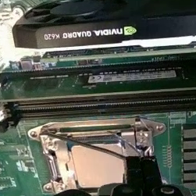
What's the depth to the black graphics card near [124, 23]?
0.117 m

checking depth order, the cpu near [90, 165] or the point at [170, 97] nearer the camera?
the point at [170, 97]

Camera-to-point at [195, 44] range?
0.119 m

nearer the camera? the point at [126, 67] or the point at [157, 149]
the point at [126, 67]

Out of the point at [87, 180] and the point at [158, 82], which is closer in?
the point at [158, 82]

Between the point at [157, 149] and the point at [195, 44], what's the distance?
0.132 m

